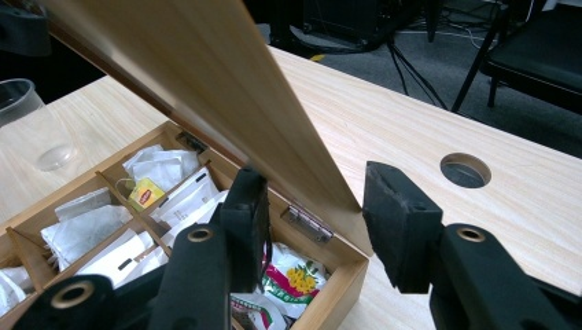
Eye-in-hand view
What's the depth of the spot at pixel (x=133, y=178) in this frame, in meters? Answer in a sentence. From where the picture was taken, the spot at pixel (x=133, y=178) is about 0.259 meters away.
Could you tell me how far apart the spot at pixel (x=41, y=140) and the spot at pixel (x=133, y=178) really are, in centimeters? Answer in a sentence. In the real scene, the spot at pixel (x=41, y=140) and the spot at pixel (x=133, y=178) are separated by 18.4 centimeters, point to point.
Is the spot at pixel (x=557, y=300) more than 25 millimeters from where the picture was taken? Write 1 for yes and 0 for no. 1
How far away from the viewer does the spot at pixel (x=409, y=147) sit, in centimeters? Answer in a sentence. In camera coordinates, the spot at pixel (x=409, y=147) has a depth of 34.8 centimeters.
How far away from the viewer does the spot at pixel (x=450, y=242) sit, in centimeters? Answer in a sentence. From the viewpoint of this photo, the spot at pixel (x=450, y=242) is 6.4 centimeters away.
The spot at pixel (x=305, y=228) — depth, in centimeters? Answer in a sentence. Measured from the camera, the spot at pixel (x=305, y=228) is 20.6 centimeters away.
